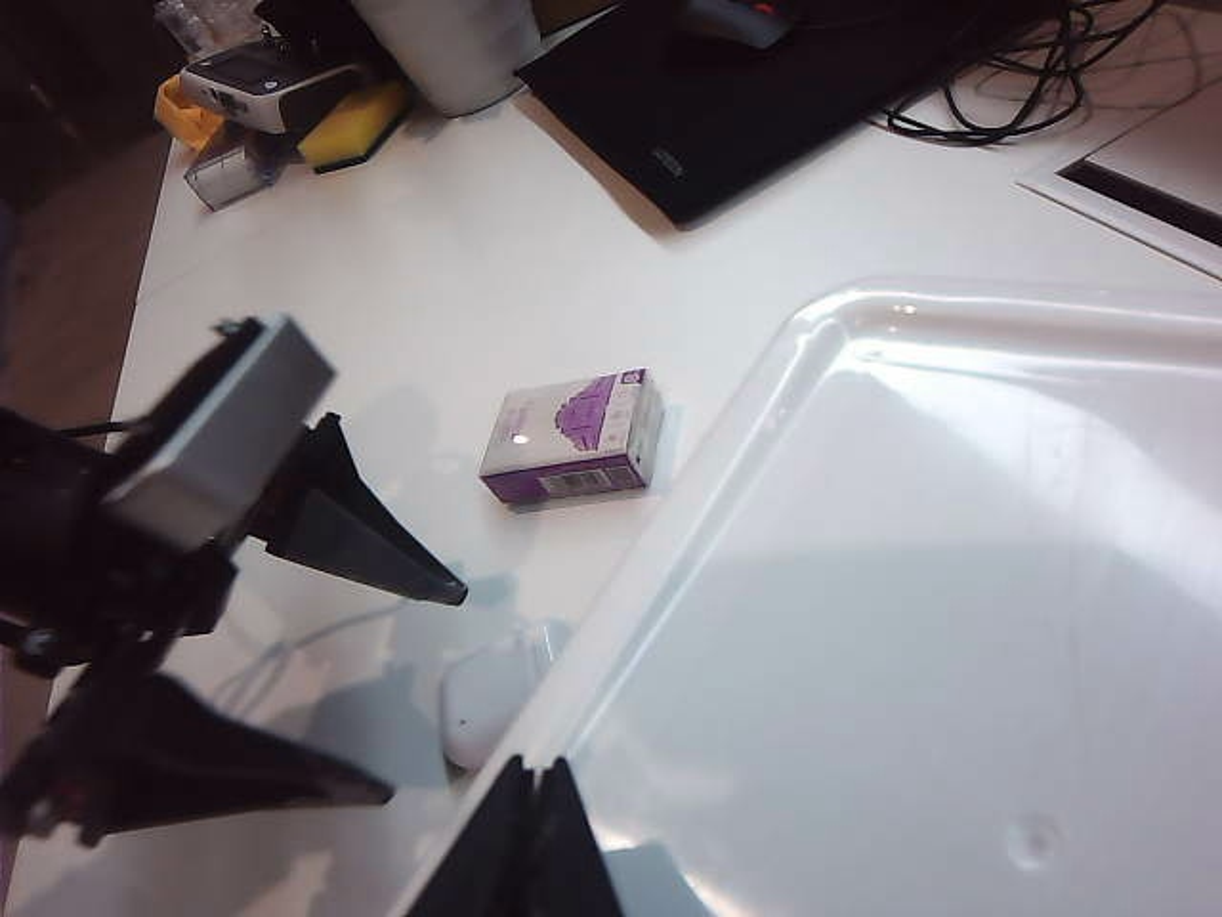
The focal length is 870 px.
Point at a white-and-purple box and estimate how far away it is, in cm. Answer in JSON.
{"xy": [579, 438], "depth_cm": 38.0}
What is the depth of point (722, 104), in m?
0.56
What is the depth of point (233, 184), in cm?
90.3
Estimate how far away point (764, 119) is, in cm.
53.0
